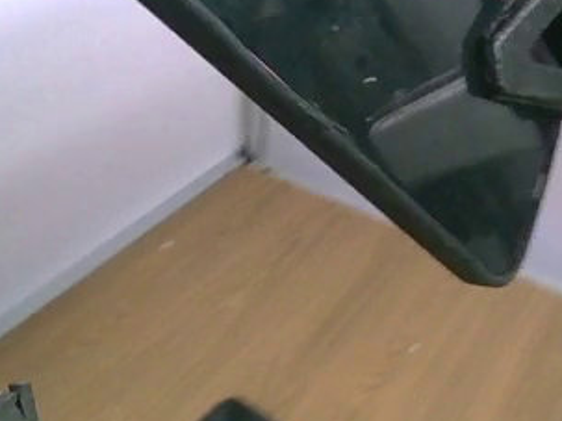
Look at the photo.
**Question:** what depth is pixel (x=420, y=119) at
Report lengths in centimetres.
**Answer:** 17.1 cm

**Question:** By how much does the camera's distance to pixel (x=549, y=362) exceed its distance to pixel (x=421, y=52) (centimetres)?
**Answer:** 49.6 cm

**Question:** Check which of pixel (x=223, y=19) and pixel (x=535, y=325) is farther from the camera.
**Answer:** pixel (x=535, y=325)

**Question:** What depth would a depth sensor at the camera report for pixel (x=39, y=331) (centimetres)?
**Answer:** 68.2 cm

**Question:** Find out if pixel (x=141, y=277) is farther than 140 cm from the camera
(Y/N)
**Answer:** N

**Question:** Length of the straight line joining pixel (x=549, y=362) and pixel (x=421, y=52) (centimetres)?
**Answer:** 57.2 cm

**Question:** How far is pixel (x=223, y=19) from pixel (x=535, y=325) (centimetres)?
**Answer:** 64.9 cm

